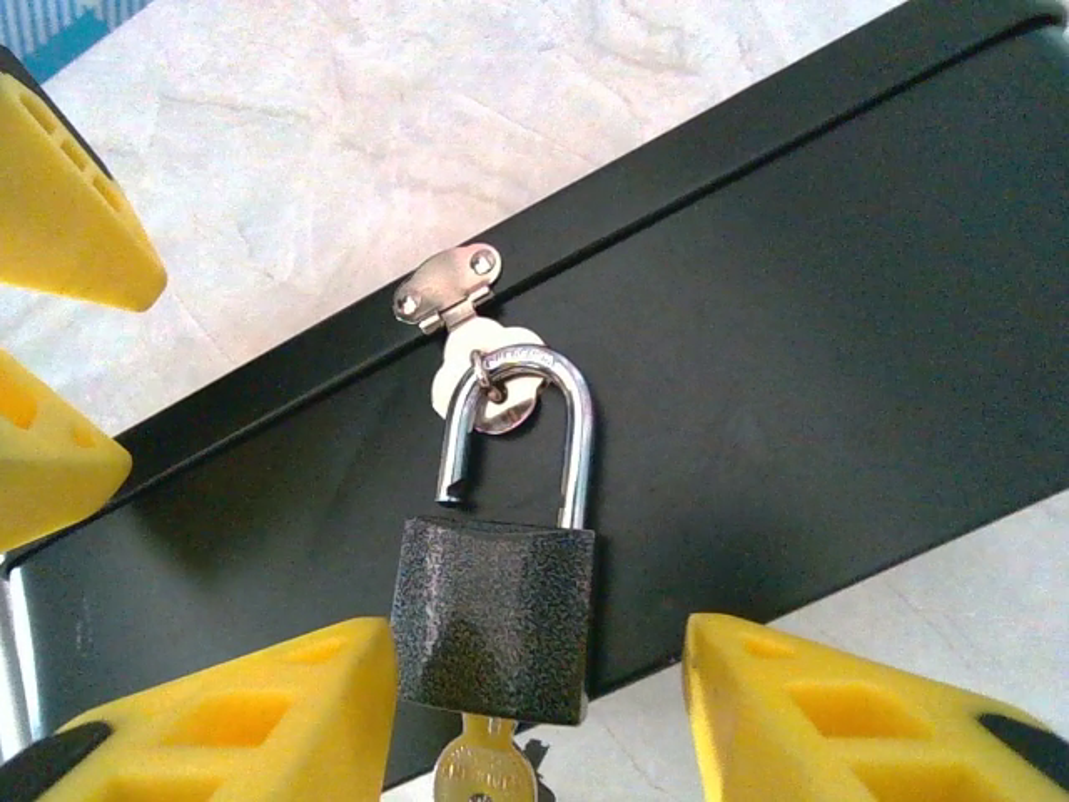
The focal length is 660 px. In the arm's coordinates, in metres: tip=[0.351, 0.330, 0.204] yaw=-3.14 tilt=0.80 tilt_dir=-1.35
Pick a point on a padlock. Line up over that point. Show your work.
Padlock: at (495, 610)
Going straight down, the gripper lands at: (537, 650)
Offset right in the image: about -0.005 m
Offset up in the image: about 0.005 m
Image right, in the arm's axes = (cos(yaw), sin(yaw)) = (cos(-3.14), sin(-3.14)) = (-1.000, -0.002)
Image up, in the arm's axes = (-sin(yaw), cos(yaw)) = (0.002, -1.000)
Move = offset right * image right + offset up * image up = -0.005 * (-1.000, -0.002) + 0.005 * (0.002, -1.000) = (0.005, -0.005) m
Target = tip + move = (0.351, 0.330) + (0.005, -0.005) = (0.356, 0.325) m
Length of the move = sqrt(0.005^2 + (-0.005)^2) = 0.007 m
Lined up before the move (within 0.02 m)? 0.007 < 0.02, so yes
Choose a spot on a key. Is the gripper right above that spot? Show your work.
Key: at (475, 772)
Going straight down, the gripper lands at: (537, 650)
Offset right in the image: about -0.011 m
Offset up in the image: about -0.017 m
Image right, in the arm's axes = (cos(yaw), sin(yaw)) = (cos(-3.14), sin(-3.14)) = (-1.000, -0.002)
Image up, in the arm's axes = (-sin(yaw), cos(yaw)) = (0.002, -1.000)
Move = offset right * image right + offset up * image up = -0.011 * (-1.000, -0.002) + (-0.017) * (0.002, -1.000) = (0.011, 0.017) m
Target = tip + move = (0.351, 0.330) + (0.011, 0.017) = (0.362, 0.347) m
Length of the move = sqrt(0.011^2 + 0.017^2) = 0.02025 m
Lined up (within 0.02 m)? 0.02025 >= 0.02, so no
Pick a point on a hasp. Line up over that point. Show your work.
Hasp: at (448, 288)
Going straight down, the gripper lands at: (537, 650)
Offset right in the image: about -0.018 m
Offset up in the image: about 0.064 m
Image right, in the arm's axes = (cos(yaw), sin(yaw)) = (cos(-3.14), sin(-3.14)) = (-1.000, -0.002)
Image up, in the arm's axes = (-sin(yaw), cos(yaw)) = (0.002, -1.000)
Move = offset right * image right + offset up * image up = -0.018 * (-1.000, -0.002) + 0.064 * (0.002, -1.000) = (0.018, -0.064) m
Target = tip + move = (0.351, 0.330) + (0.018, -0.064) = (0.369, 0.266) m
Length of the move = sqrt(0.018^2 + (-0.064)^2) = 0.066 m
Lined up before the move (within 0.02 m)? 0.066 >= 0.02, so no
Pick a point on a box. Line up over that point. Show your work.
Box: at (802, 335)
Going straight down, the gripper lands at: (537, 650)
Offset right in the image: about 0.044 m
Offset up in the image: about 0.050 m
Image right, in the arm's axes = (cos(yaw), sin(yaw)) = (cos(-3.14), sin(-3.14)) = (-1.000, -0.002)
Image up, in the arm's axes = (-sin(yaw), cos(yaw)) = (0.002, -1.000)
Move = offset right * image right + offset up * image up = 0.044 * (-1.000, -0.002) + 0.050 * (0.002, -1.000) = (-0.044, -0.050) m
Target = tip + move = (0.351, 0.330) + (-0.044, -0.050) = (0.307, 0.280) m
Length of the move = sqrt((-0.044)^2 + (-0.050)^2) = 0.067 m
Lined up before the move (within 0.02 m)? 0.067 >= 0.02, so no
